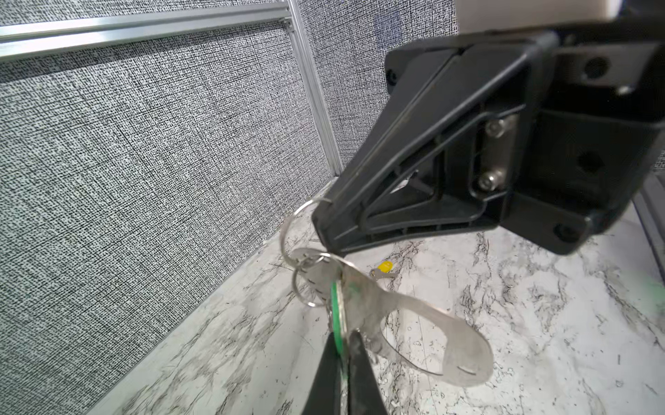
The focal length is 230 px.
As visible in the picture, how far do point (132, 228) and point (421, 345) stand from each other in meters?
0.552

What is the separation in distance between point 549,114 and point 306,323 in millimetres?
409

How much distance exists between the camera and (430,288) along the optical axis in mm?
390

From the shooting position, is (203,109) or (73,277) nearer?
(73,277)

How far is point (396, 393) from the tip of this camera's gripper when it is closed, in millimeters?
263

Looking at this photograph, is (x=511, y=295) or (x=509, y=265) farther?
(x=509, y=265)

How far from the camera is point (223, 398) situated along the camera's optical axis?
345mm

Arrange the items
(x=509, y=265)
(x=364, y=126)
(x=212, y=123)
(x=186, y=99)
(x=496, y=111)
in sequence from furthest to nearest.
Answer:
1. (x=364, y=126)
2. (x=212, y=123)
3. (x=186, y=99)
4. (x=509, y=265)
5. (x=496, y=111)

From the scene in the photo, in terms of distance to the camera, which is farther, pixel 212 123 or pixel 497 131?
pixel 212 123

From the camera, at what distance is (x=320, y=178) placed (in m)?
0.842

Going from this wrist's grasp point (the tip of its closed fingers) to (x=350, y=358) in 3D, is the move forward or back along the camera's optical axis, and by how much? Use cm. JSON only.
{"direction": "back", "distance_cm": 1.8}

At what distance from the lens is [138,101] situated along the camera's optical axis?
43.1 centimetres

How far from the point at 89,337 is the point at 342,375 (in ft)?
1.928

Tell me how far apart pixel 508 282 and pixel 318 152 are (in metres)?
0.651

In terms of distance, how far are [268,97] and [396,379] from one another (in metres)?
0.668

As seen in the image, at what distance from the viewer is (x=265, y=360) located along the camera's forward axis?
37.0 centimetres

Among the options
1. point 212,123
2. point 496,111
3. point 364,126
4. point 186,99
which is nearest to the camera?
point 496,111

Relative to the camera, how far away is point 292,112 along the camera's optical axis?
0.715 meters

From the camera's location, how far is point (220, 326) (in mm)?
450

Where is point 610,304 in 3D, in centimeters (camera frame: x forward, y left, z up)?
(30.0, -34.8, -11.0)

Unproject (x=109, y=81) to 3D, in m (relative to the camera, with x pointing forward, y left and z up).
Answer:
(0.397, 0.400, 0.211)

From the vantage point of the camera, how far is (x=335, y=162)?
871mm

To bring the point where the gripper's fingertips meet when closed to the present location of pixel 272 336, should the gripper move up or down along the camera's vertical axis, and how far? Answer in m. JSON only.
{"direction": "down", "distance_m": 0.149}

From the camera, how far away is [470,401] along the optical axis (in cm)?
26.5

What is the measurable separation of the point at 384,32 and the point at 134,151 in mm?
594

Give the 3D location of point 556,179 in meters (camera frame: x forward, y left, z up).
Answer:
(0.087, -0.080, 0.012)

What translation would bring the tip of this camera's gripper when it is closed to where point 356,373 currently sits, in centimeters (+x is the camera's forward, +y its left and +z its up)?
(-2.5, -0.5, 0.6)
